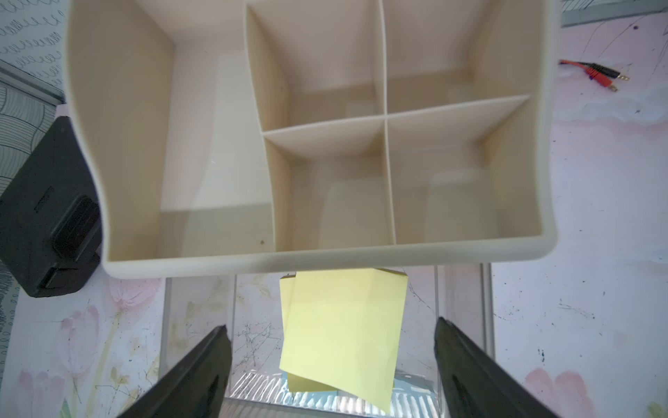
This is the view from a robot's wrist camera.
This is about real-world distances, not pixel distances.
(1) Pixel [101, 147] to pixel [189, 216], how far?
Solution: 5.0 centimeters.
(2) How far is pixel [108, 220] from me, looking through this camera?
Solution: 11.5 centimeters.
(3) Pixel [101, 147] — depth?
Solution: 11.5 centimeters.
(4) Camera-to-pixel [307, 25] range?
Solution: 10.6 centimeters.
(5) What's the z-distance of pixel [468, 364] from the camera?
Solution: 7.4 centimeters.
(6) Give the depth of pixel [189, 216] relative to the camera.
Solution: 13.7 centimeters.
(7) What's the distance from my viewpoint to pixel [504, 131]?
Solution: 10.3 centimeters.
